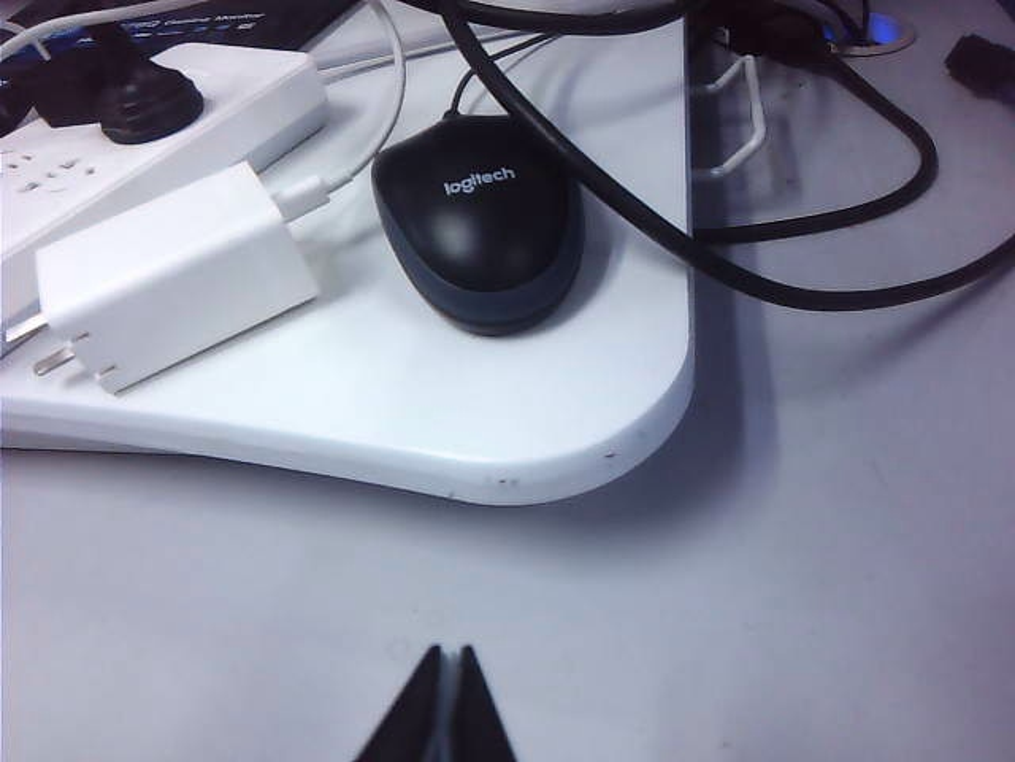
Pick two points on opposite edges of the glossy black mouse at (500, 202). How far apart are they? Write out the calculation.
Physical span ≈ 5.3 cm
Edges: (413, 283), (549, 157)
Span in pixels = √((549 − 413)² + (283 − 157)²) = 185 px
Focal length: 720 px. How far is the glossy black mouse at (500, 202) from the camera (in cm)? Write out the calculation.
Depth = focal length × physical span ÷ span in pixels = 720 × 5.3 ÷ 185 = 20.6 cm
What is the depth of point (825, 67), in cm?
42.2
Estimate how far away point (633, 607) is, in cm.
20.4
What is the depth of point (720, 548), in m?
0.214
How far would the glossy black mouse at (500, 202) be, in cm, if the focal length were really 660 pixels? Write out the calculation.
Depth = focal length × physical span ÷ span in pixels = 660 × 5.3 ÷ 185 = 18.9 cm
